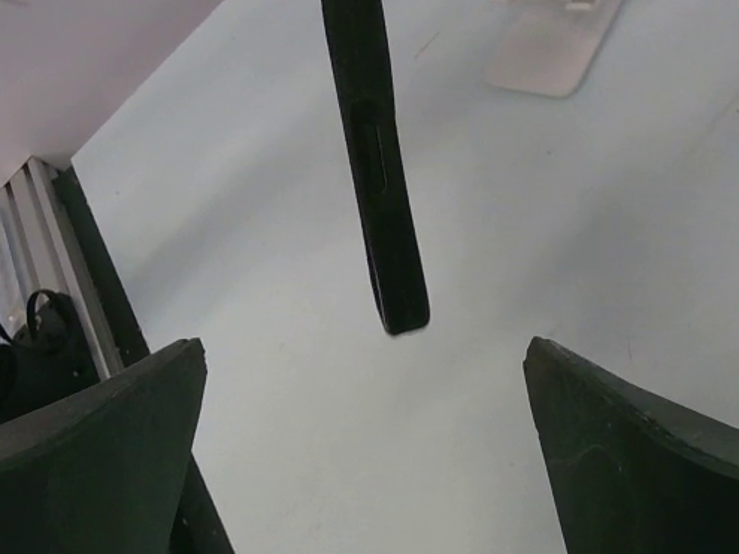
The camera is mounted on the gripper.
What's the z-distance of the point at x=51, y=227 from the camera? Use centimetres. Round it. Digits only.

57

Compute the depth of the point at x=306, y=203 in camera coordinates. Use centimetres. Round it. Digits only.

43

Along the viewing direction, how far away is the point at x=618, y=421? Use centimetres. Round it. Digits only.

9

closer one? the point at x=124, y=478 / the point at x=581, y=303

point at x=124, y=478

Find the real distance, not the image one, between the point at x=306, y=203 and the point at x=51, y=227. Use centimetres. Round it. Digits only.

30

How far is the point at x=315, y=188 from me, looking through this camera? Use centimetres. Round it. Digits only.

43

